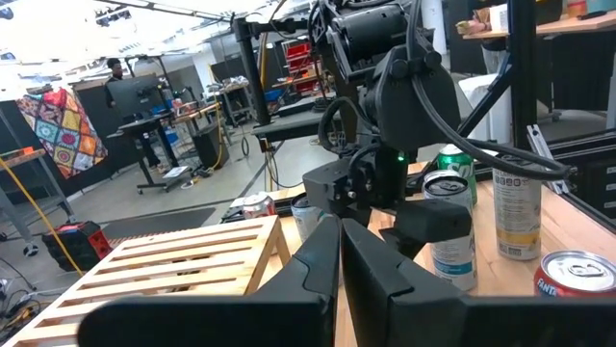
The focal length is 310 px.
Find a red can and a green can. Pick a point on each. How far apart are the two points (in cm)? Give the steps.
Red can: at (260, 207), depth ≈ 61.1 cm
Green can: at (454, 159), depth ≈ 58.0 cm
Difference in the image plane ≈ 37.9 cm
Depth difference = 61.1 − 58.0 = 3.1 cm
Total distance = √(difference in the image plane² + depth difference²) = √(37.9² + 3.1²) = 38.0 cm
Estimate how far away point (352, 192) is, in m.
0.282
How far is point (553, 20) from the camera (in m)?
2.221
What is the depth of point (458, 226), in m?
0.265
